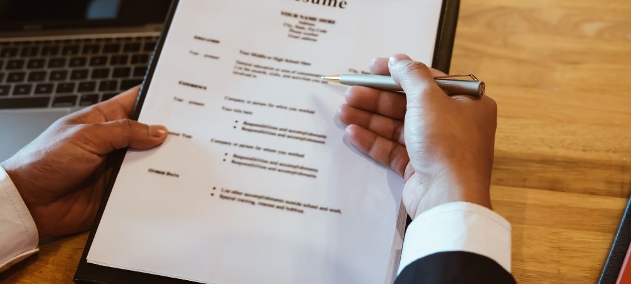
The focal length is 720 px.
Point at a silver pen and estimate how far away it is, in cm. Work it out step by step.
Position in the image: (393, 86)
Edges: (321, 77), (485, 86)
Apparent size = √((485 - 321)² + (86 - 77)²) = 164 px
Actual size ≈ 13.5 cm
Distance from the camera = focal length · actual size / apparent size = 720 · 13.5 / 164 = 59.3 cm
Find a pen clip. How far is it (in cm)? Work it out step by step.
Position in the image: (458, 76)
Edges: (434, 77), (476, 77)
Apparent size = 476 - 434 = 42 px
Actual size ≈ 3.5 cm
Distance from the camera = focal length · actual size / apparent size = 720 · 3.5 / 42 = 60.0 cm
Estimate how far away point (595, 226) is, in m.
0.615
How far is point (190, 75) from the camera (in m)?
0.642
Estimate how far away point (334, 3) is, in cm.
66.5
